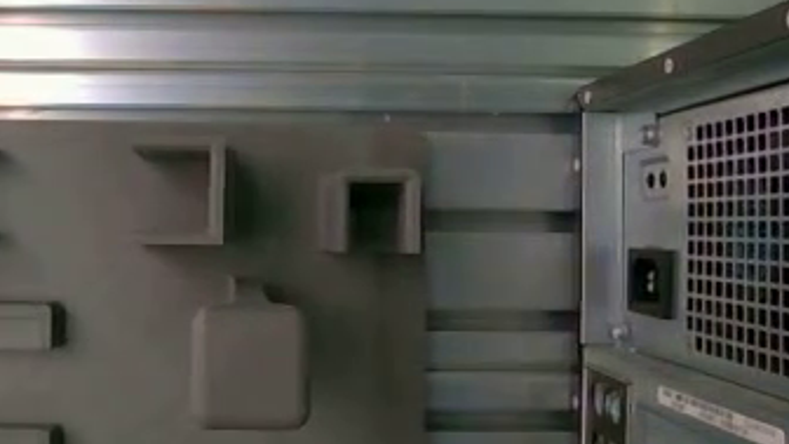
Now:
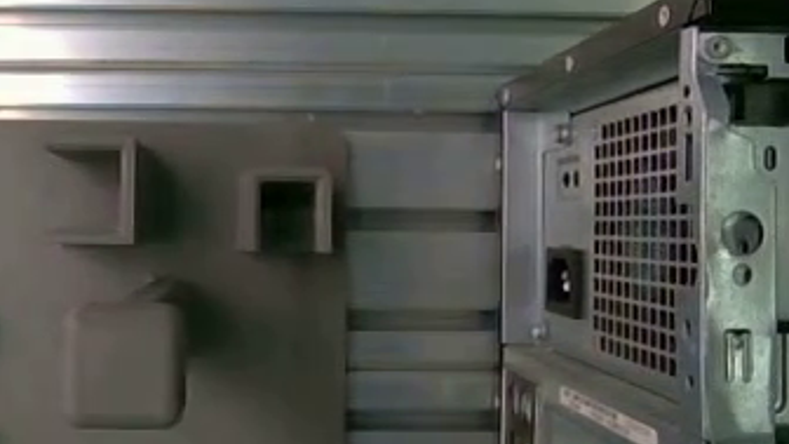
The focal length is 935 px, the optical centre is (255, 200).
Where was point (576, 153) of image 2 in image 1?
[664, 154]
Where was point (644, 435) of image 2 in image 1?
[768, 436]
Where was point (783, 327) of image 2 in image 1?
out of view
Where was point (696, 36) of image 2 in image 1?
out of view
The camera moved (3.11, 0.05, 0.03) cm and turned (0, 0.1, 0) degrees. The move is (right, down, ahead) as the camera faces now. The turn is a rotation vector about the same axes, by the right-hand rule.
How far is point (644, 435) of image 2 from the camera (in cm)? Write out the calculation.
Same point in image 1: (768, 436)
Lens distortion: small
Without the rotation = (768, 436) rotated by (0, -0.1, 0) degrees = (766, 436)
Shift in x = 766 - 644 = 122 px
Pixels from centre = 766 - 255 = 511 px
Depth = (focal length · move right - pixels from centre · move ahead) / shift = (935 · 3.11 - 511 · 0.03) / 122 = (2907.85 - 15.33) / 122 = 2892.52 / 122 = 23.7 cm
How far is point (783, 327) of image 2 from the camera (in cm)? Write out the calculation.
Same point in image 1: out of view, so can't triangulate
Estimated depth ≈ 20.6 cm
